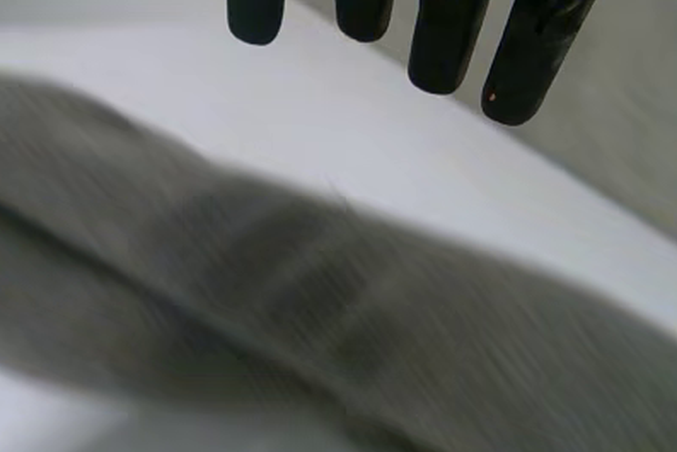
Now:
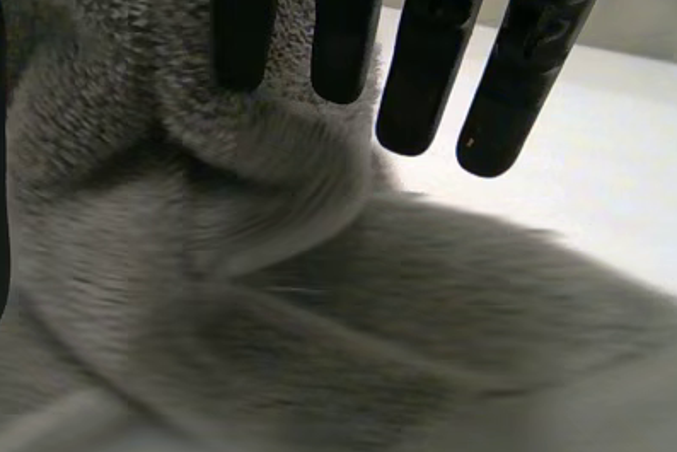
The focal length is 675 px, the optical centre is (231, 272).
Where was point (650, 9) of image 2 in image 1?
[559, 104]
